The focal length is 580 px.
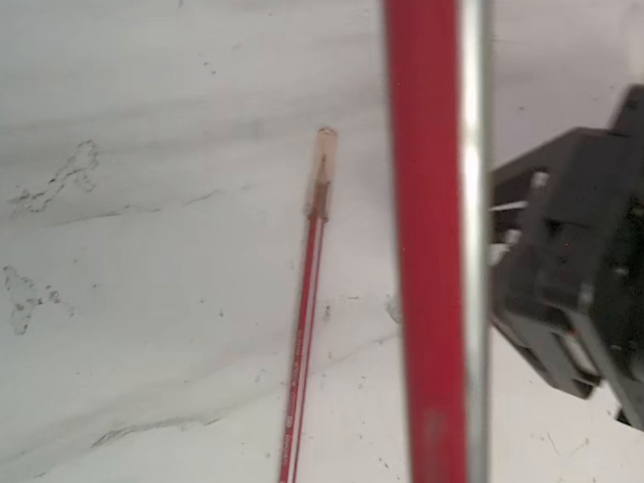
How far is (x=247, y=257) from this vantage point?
0.301 m

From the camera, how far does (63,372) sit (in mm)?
282

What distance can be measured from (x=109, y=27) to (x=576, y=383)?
28.0cm

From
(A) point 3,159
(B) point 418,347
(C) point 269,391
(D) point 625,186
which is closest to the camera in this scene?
(B) point 418,347

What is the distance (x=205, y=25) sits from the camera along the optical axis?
336 mm

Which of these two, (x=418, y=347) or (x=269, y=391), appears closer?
(x=418, y=347)

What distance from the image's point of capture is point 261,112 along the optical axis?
1.061 feet

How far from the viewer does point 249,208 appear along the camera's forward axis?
1.011 ft

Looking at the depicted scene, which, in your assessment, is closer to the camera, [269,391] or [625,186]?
[625,186]

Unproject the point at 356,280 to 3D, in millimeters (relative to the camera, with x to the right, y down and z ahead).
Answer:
(20, 19, 300)

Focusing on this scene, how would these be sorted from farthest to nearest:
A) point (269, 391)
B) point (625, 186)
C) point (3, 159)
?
1. point (3, 159)
2. point (269, 391)
3. point (625, 186)

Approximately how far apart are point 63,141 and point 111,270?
0.062 meters

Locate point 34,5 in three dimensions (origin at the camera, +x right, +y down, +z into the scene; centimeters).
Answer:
(-13.1, -10.4, 33.2)

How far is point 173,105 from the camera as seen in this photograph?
322mm

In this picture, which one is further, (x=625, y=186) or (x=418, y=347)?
(x=625, y=186)

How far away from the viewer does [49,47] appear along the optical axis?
12.85 inches

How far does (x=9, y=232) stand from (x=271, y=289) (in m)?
0.113

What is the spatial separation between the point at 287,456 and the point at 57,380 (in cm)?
10.2

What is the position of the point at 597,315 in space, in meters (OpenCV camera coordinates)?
(0.067, 0.017, 0.129)

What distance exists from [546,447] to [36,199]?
0.268 m

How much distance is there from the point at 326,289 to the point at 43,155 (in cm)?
14.0

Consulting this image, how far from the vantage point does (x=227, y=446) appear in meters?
0.275

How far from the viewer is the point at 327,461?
274 mm
